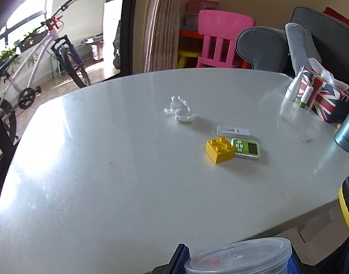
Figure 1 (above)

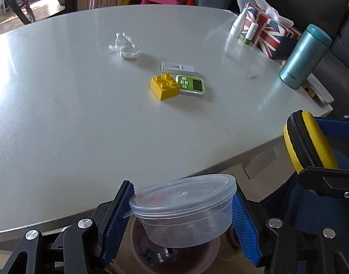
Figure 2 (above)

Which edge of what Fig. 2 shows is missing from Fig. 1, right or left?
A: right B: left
A
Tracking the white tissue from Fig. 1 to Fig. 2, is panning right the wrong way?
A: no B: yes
B
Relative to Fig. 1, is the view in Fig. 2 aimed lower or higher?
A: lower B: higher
A
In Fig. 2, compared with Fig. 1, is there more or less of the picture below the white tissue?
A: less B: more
B
